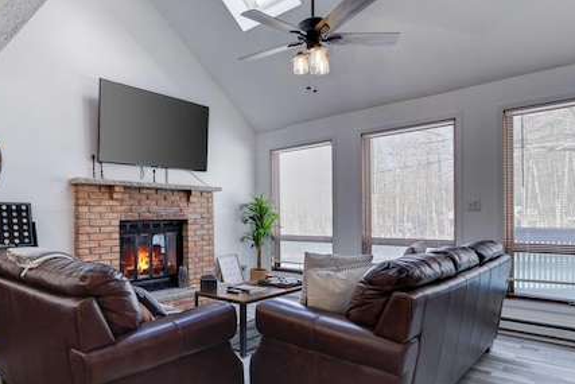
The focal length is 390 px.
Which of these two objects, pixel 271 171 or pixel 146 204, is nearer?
pixel 146 204

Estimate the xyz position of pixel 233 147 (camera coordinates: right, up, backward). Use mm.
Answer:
(-834, 657, -5895)

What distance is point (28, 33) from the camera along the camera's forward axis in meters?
3.74

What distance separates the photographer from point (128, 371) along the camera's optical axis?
5.13ft

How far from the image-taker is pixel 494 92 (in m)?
4.39

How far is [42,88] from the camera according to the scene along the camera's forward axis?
3790mm

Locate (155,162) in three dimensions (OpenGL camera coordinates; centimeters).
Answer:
(-161, 35, -463)

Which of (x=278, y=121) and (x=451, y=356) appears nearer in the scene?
(x=451, y=356)

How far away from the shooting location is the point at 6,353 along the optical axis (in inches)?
84.5

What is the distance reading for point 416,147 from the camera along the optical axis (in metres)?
4.91

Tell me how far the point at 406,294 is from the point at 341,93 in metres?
3.72

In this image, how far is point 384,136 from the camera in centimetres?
517

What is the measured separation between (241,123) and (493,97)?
329 centimetres

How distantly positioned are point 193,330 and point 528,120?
3967 mm

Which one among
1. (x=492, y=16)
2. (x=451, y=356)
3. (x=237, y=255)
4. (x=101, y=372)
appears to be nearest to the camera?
(x=101, y=372)

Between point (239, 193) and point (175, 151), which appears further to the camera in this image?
point (239, 193)

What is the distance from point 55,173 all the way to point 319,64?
287 cm

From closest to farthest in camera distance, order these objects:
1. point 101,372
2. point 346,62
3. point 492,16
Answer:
point 101,372 < point 492,16 < point 346,62

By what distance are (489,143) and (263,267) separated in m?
3.40

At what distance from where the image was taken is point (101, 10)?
14.5 ft

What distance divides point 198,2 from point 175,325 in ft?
13.5

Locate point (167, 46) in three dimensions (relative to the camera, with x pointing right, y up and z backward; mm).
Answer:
(-1576, 1878, -5087)

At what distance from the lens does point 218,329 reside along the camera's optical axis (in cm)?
199
